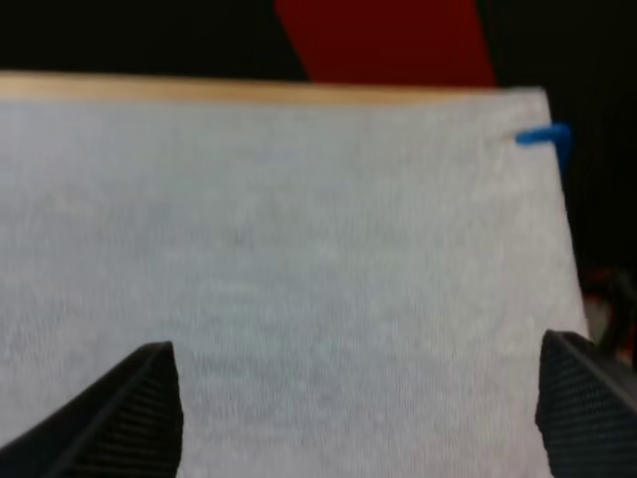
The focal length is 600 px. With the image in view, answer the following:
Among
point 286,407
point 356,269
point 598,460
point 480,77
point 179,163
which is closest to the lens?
point 598,460

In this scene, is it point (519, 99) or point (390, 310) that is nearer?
point (390, 310)

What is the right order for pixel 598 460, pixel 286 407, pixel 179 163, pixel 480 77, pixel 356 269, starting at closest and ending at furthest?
pixel 598 460 → pixel 286 407 → pixel 356 269 → pixel 179 163 → pixel 480 77

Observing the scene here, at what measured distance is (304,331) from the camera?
481 mm

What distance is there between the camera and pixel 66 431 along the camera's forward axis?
0.078m

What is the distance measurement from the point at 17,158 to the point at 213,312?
290mm

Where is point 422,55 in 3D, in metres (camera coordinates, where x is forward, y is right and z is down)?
(0.882, 0.140, -0.280)

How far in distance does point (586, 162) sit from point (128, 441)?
998 mm

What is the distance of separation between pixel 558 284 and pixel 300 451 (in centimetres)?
25.0

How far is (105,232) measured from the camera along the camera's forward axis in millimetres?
552

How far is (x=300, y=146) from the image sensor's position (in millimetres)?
615

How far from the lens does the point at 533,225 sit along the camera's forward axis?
54.1 centimetres

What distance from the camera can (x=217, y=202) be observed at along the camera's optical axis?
0.571 m

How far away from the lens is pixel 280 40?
894 millimetres

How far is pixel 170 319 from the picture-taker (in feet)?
1.612

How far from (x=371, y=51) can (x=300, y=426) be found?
2.045 ft

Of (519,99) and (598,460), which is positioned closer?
(598,460)

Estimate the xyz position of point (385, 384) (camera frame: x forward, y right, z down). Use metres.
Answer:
(0.449, 0.044, 0.101)

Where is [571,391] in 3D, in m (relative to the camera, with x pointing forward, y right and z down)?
(0.102, 0.041, 0.024)

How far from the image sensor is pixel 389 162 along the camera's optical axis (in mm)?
597

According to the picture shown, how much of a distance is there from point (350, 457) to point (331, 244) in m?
0.189

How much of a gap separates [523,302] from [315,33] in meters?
0.555
